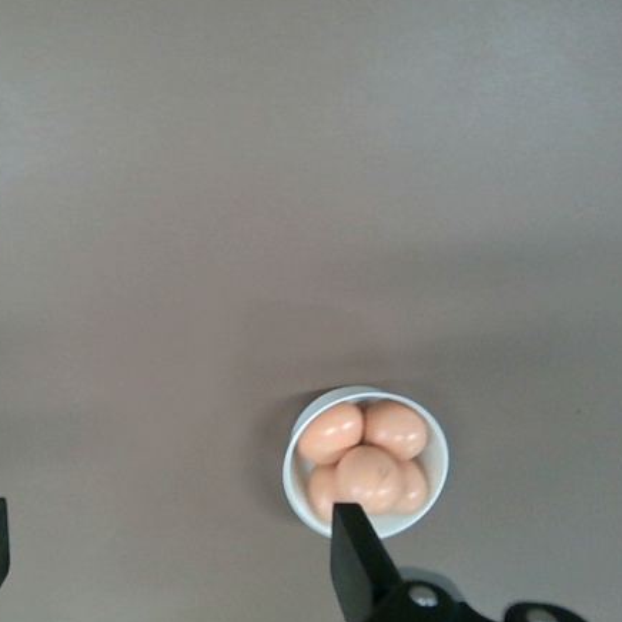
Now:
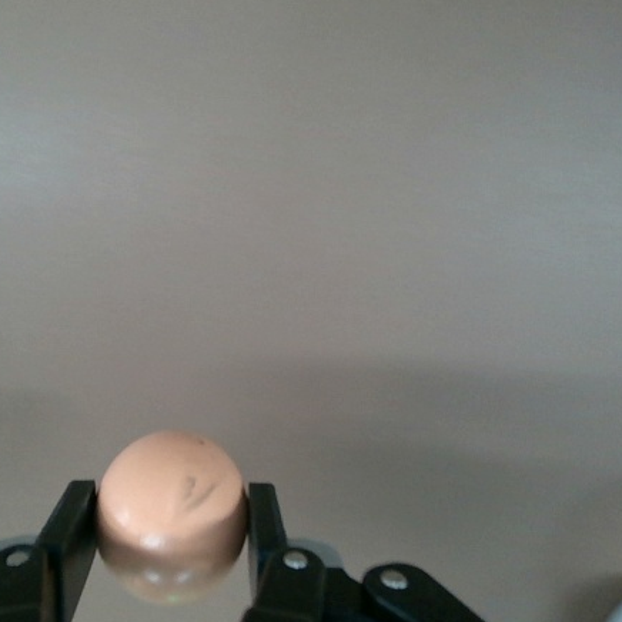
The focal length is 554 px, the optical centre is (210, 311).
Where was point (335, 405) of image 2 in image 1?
[31, 316]
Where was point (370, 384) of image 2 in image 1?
[52, 293]
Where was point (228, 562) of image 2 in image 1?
moved
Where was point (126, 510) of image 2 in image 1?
moved
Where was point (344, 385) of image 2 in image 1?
[32, 299]
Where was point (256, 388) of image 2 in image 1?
out of view
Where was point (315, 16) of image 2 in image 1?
out of view
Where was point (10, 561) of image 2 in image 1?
on the gripper
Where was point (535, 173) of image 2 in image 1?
[130, 90]
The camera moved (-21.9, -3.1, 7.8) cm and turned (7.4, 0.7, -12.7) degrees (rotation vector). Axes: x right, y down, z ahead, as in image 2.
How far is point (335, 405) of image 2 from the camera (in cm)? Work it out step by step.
Match in image 1: (31, 316)
Lens distortion: small
With the camera's turn undone = (31, 316) rotated by (-7.4, -0.7, 12.7) degrees = (18, 347)
Shift in x = 18 - 335 = -317 px
Pixels from centre = 18 - 210 = -192 px
Depth = (focal length · move right - pixels from centre · move ahead) / shift = (554 · (-21.9) - (-192) · 7.8) / (-317) = (-12132.6 - (-1497.6)) / (-317) = -10635 / (-317) = 33.5 cm
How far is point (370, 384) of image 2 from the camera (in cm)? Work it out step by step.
Match in image 1: (52, 293)
Lens distortion: small
With the camera's turn undone = (52, 293) rotated by (-7.4, -0.7, 12.7) degrees = (45, 329)
Shift in x = 45 - 370 = -325 px
Pixels from centre = 45 - 210 = -165 px
Depth = (focal length · move right - pixels from centre · move ahead) / shift = (554 · (-21.9) - (-165) · 7.8) / (-325) = (-12132.6 - (-1287)) / (-325) = -10845.6 / (-325) = 33.4 cm
